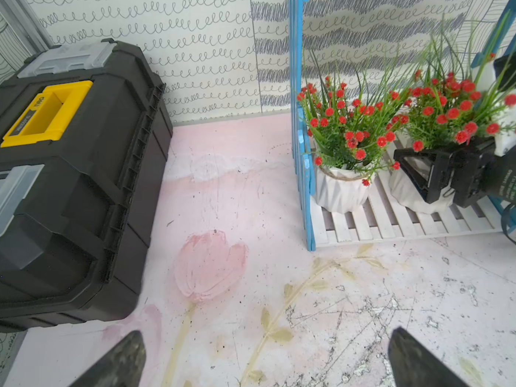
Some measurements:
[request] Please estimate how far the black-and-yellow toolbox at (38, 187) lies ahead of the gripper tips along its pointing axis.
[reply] Close to 15.3 centimeters.
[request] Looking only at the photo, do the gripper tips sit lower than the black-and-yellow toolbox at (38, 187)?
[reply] Yes.
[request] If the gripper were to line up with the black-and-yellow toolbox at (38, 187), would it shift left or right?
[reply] The answer is left.
